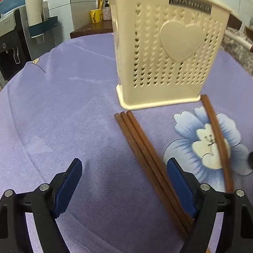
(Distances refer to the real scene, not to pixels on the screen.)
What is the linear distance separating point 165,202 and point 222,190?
0.225 feet

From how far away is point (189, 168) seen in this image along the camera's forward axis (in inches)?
5.10

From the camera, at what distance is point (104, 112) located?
18.0 cm

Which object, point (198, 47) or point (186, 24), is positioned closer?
point (186, 24)

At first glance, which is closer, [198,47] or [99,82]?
[198,47]

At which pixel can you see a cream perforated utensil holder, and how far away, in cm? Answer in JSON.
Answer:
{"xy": [166, 53], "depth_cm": 12.6}

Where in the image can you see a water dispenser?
(11,44)

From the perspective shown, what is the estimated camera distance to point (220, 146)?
140mm

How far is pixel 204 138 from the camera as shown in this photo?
152mm

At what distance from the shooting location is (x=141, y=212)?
104 mm

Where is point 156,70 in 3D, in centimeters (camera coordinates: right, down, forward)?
(3.5, -6.3, 14.4)

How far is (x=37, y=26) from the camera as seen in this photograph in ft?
1.324

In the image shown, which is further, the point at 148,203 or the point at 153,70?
the point at 153,70

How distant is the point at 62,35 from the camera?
0.632 m

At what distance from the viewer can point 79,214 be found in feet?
0.334

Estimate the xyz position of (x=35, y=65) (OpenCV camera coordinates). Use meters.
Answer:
(-0.251, -0.167, 0.289)

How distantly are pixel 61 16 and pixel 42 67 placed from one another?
566 mm

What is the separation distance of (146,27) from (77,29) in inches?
30.57

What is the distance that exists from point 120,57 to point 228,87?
23.8cm
